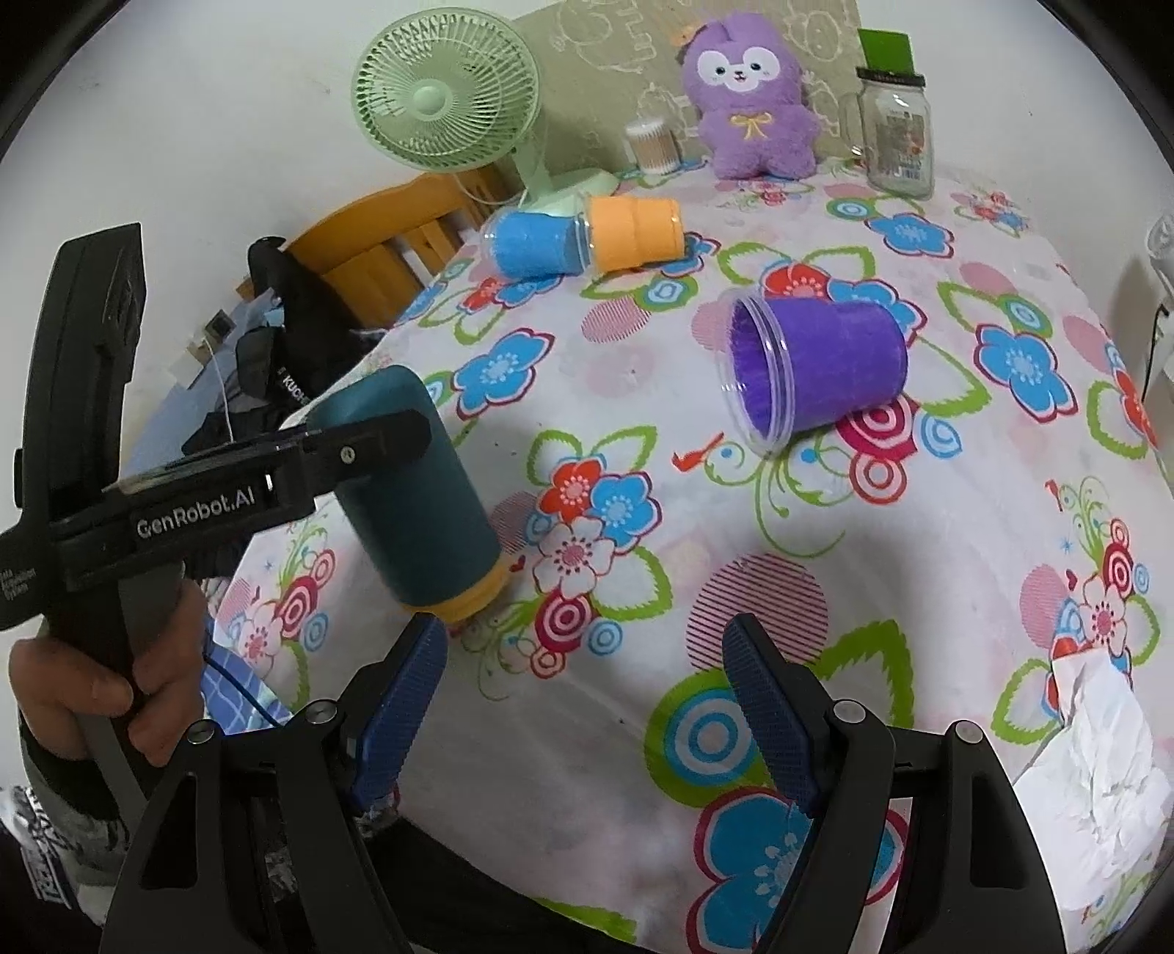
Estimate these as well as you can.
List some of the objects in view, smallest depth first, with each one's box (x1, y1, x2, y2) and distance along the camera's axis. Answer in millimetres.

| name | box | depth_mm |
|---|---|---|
| purple plastic cup | [718, 294, 908, 456] | 152 |
| orange plastic cup | [586, 195, 685, 274] | 297 |
| cotton swab container | [481, 196, 685, 281] | 298 |
| blue plastic cup | [482, 211, 591, 281] | 348 |
| cotton swab container | [624, 117, 681, 175] | 434 |
| wooden chair | [287, 166, 508, 327] | 742 |

